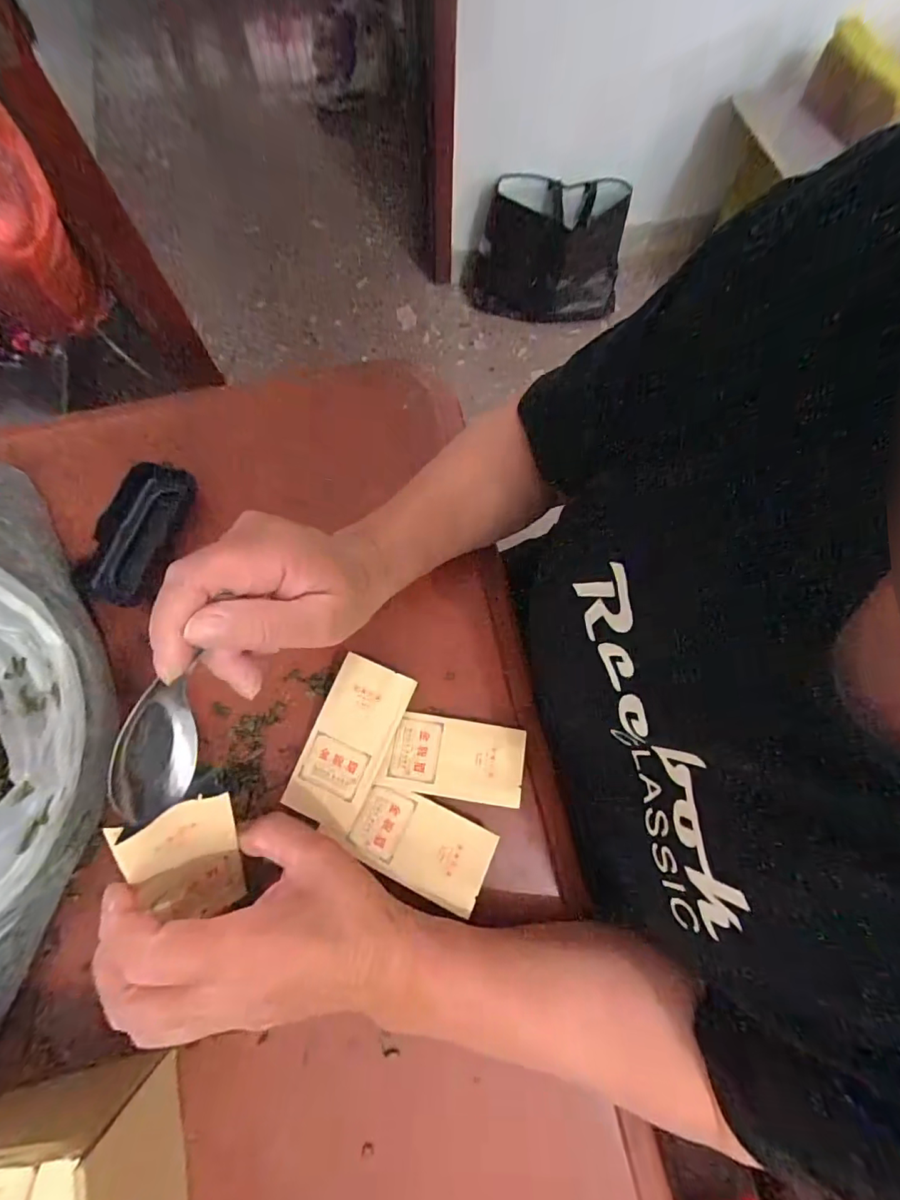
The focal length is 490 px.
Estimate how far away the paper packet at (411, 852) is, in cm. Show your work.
Edge pixels: (359, 813), (484, 880)
Physical size ≈ 9.2 cm
Size in the image = √((484 - 359)² + (880 - 813)²) = 142 px
Depth = focal length × physical size / size in the image = 490 × 9.2 / 142 = 31.7 cm
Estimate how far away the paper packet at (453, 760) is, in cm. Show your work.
Edge pixels: (390, 749), (524, 769)
Physical size ≈ 9.3 cm
Size in the image = √((524 - 390)² + (769 - 749)²) = 135 px
Depth = focal length × physical size / size in the image = 490 × 9.3 / 135 = 33.8 cm
